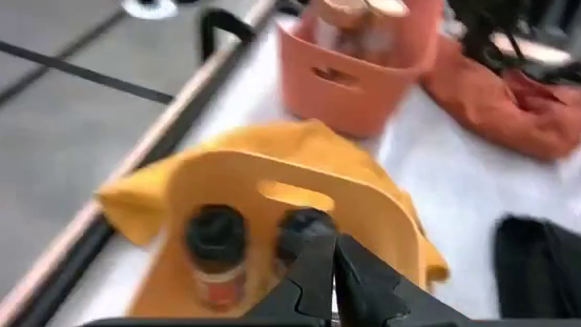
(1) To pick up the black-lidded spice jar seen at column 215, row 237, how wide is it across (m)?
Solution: Approximately 0.037 meters.
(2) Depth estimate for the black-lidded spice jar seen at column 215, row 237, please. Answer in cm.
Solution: 22.5 centimeters, roughly.
